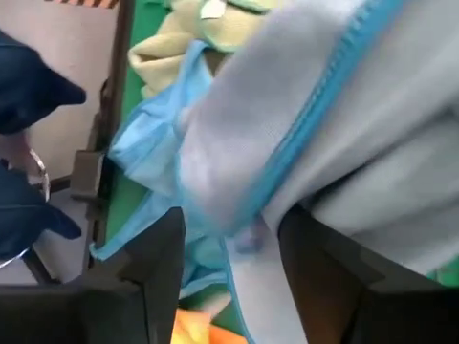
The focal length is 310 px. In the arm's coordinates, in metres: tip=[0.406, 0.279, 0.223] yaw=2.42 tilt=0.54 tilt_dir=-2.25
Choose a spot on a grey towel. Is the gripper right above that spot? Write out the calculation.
Grey towel: at (357, 124)
Where the gripper would land: (232, 224)
Error right in the picture ≈ 0.031 m
Error up in the picture ≈ 0.026 m
Picture right, in the arm's axes = (cos(yaw), sin(yaw)) = (cos(2.42), sin(2.42)) = (-0.751, 0.661)
Picture up, in the arm's axes = (-sin(yaw), cos(yaw)) = (-0.661, -0.751)
Move = error right · picture right + error up · picture up = 0.031 · (-0.751, 0.661) + 0.026 · (-0.661, -0.751) = (-0.040, 0.001) m
New position = tip + move = (0.406, 0.279) + (-0.040, 0.001) = (0.366, 0.280) m
Distance to move = √((-0.040)² + 0.001²) = 0.040 m
Lined up (within 0.02 m)? 0.040 ≥ 0.02, so no
